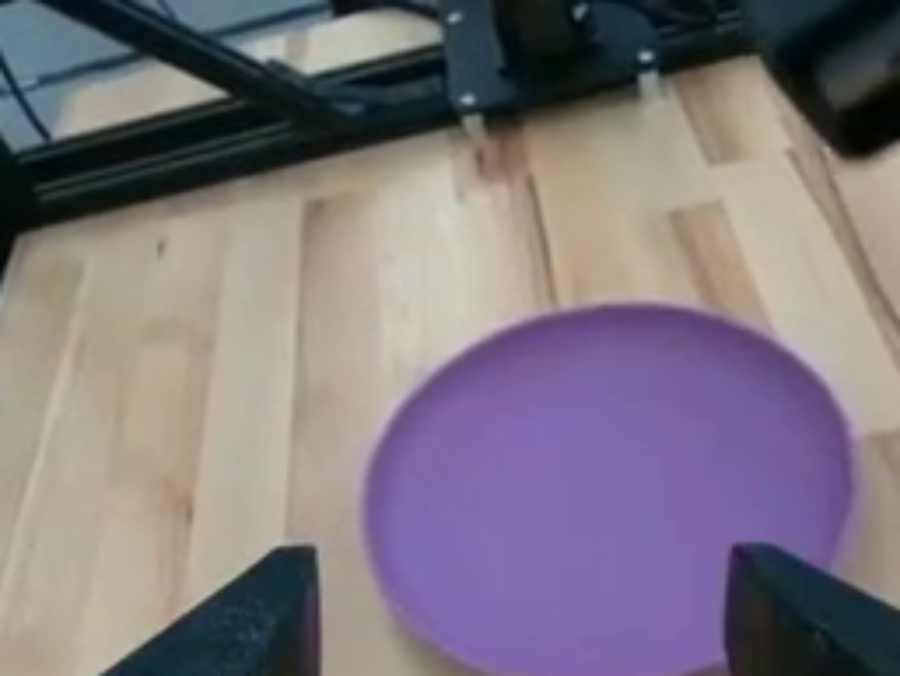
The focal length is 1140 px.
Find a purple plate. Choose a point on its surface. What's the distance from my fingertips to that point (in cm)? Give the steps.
Where the fingertips would meet: pixel (539, 590), depth ≈ 10.9 cm
Purple plate: pixel (611, 488), depth ≈ 47.6 cm
Ahead = object depth − fingertip depth = 47.6 − 10.9 = 36.7 cm
Right of the fingertips ≈ 6.6 cm
Down from the fingertips ≈ 2.0 cm
Straight-line distance = √(ahead² + right² + down²) = √(36.7² + 6.6² + 2.0²) = 37.3 cm
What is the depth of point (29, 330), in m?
0.66
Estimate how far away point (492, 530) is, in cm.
47.2
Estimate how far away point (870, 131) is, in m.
0.23
